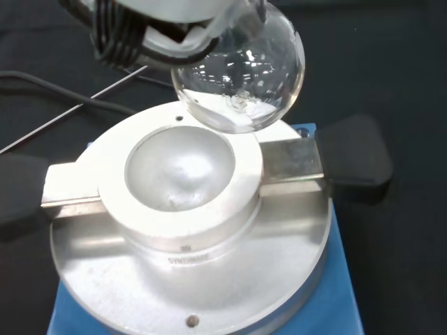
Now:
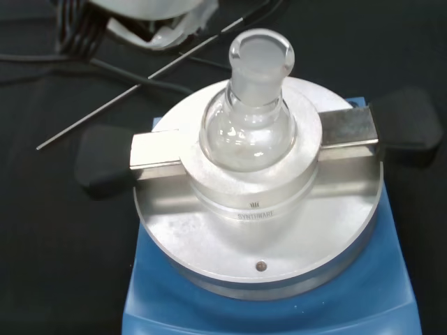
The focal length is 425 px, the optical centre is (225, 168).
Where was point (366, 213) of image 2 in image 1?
[313, 255]
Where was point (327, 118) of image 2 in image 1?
[269, 149]
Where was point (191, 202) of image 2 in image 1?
[116, 243]
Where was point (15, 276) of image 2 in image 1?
out of view
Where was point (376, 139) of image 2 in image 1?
[322, 174]
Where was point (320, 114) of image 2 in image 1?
[261, 144]
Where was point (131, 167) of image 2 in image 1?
[43, 205]
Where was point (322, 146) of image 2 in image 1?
[263, 181]
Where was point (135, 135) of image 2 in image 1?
[51, 166]
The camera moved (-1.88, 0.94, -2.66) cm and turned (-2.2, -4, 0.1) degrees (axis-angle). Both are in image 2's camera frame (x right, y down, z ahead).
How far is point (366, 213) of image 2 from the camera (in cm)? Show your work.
In image 1: (313, 255)
Lens distortion: small
With the camera's turn undone = (313, 255) rotated by (2.2, 4, -0.1) degrees = (344, 239)
Parallax in y = 239 - 213 = 26 px
Pixels from centre = 239 - 168 = 71 px
Depth = (focal length * move down - pixels from centre * move ahead) / parallax = (425 * 0.94 - 71 * (-2.66)) / 26 = (399.5 - (-188.86)) / 26 = 588.36 / 26 = 22.6 cm
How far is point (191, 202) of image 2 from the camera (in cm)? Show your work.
In image 1: (116, 243)
Lens distortion: small
With the camera's turn undone = (116, 243) rotated by (2.2, 4, -0.1) degrees = (148, 225)
Parallax in x = 148 - 191 = -43 px
Pixels from centre = 148 - 225 = -77 px
Depth = (focal length * move right - pixels from centre * move ahead) / parallax = (425 * (-1.88) - (-77) * (-2.66)) / (-43) = (-799 - 204.82) / (-43) = -1003.82 / (-43) = 23.3 cm
